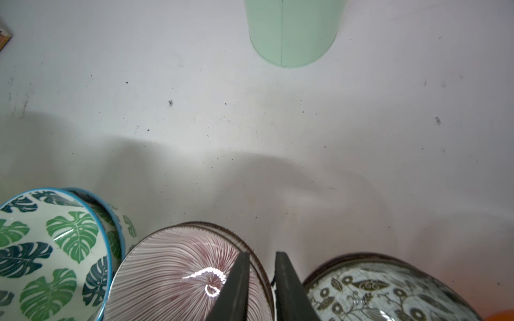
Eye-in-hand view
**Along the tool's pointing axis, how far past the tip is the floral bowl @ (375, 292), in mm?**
About 22 mm.

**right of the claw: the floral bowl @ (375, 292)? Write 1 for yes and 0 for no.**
1

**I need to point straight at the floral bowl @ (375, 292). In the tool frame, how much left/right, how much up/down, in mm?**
Right: 92 mm, then down: 63 mm.

